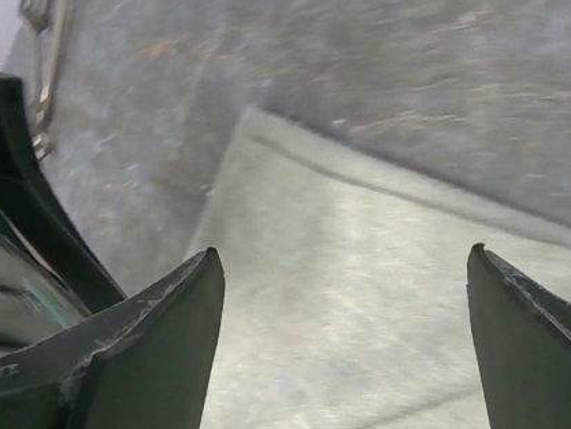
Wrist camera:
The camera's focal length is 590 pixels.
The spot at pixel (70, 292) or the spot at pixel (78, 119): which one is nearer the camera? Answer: spot at pixel (70, 292)
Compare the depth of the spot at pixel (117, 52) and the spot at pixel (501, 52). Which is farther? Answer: spot at pixel (117, 52)
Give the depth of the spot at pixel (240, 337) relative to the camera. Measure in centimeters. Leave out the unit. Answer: 31.6
